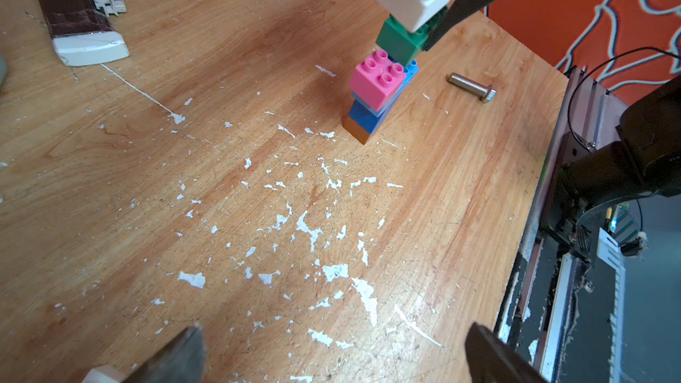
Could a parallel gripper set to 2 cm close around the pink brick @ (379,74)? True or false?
false
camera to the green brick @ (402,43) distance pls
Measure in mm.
Roughly 199 mm.
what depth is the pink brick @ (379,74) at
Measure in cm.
20.7 cm from the camera.
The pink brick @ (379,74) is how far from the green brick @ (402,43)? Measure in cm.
Somewhere around 2.6 cm.
